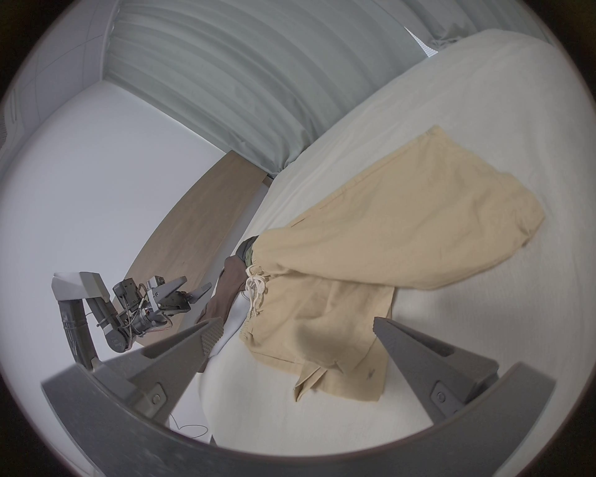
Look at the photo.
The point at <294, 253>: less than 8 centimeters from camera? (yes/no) no
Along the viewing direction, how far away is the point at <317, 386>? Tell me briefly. Depth: 12.6 centimeters.
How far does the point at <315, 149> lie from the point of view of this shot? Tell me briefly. 83.4 centimeters, roughly.
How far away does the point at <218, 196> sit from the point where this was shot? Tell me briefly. About 104.8 centimeters.
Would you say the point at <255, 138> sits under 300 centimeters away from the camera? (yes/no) yes
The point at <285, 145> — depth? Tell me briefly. Around 113.1 centimeters.
